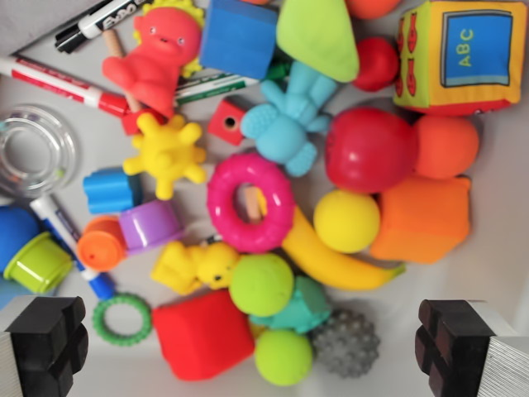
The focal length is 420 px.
distance from camera to the orange block @ column 421, row 219 - 0.388 m
depth order the soft ABC cube vs the yellow ball @ column 346, row 221 - farther - the yellow ball
more distant: the red apple or the yellow banana - the yellow banana
the yellow ball @ column 346, row 221 span across - 0.061 m
the grey spiky ball @ column 347, row 343 aperture needed - 0.063 m
